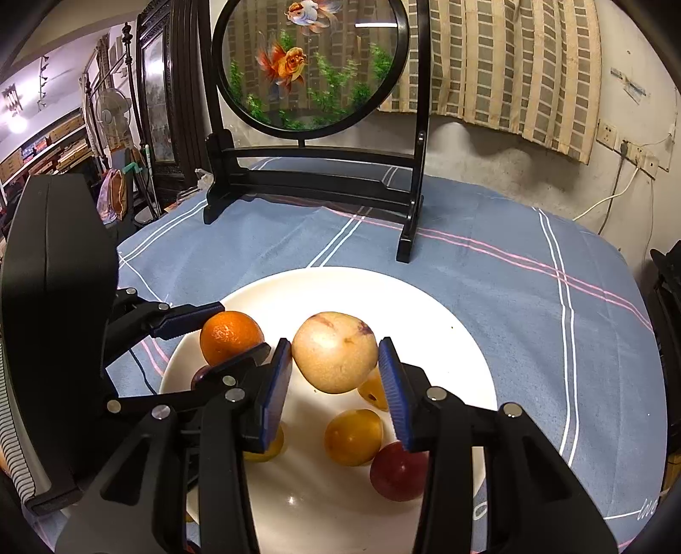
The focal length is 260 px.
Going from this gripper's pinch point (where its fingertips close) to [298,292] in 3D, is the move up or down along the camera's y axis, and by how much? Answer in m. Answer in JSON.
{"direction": "up", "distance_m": 0.023}

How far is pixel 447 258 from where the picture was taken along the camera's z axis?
0.989 feet

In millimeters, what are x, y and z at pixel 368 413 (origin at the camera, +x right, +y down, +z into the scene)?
(20, 85, 149)

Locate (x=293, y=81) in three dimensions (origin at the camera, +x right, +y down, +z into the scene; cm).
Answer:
(-5.9, -26.6, 27.9)

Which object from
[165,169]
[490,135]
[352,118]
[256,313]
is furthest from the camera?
[165,169]

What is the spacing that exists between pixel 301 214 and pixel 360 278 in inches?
7.76

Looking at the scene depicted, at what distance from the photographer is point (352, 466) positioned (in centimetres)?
13.3

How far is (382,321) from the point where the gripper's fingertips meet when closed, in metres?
0.106

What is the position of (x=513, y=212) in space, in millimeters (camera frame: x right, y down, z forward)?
(300, -112, 361)

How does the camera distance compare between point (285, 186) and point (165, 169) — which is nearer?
point (285, 186)

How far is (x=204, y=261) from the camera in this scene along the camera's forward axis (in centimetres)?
32.5

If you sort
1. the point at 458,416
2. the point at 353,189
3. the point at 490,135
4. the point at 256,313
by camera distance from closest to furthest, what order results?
the point at 458,416 < the point at 256,313 < the point at 353,189 < the point at 490,135

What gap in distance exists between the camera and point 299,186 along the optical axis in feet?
1.290

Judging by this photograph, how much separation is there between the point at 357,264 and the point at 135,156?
1.996 metres

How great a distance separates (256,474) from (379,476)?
0.089 m

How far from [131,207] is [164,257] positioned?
5.457 ft

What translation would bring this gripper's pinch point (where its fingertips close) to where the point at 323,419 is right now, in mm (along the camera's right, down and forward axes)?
(-11, 69, 45)

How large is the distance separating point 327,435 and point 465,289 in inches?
8.11

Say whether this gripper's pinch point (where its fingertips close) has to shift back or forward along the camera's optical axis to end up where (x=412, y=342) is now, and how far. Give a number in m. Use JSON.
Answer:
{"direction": "forward", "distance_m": 0.081}

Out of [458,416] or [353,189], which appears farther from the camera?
[353,189]

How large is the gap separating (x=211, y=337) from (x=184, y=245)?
0.276m

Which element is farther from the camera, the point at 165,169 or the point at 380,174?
the point at 165,169

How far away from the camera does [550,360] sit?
0.586 ft

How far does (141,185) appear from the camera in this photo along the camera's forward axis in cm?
143.3

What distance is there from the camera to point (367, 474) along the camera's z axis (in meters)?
0.141

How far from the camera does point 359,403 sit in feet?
0.598

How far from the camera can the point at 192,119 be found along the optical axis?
1110 millimetres
